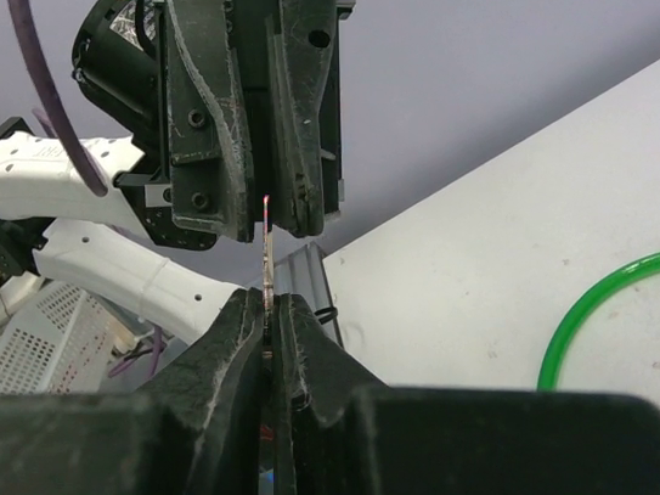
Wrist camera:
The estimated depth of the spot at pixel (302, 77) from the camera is 0.163 m.
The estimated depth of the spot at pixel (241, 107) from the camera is 0.155 m.
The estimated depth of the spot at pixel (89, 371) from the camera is 0.798 m.
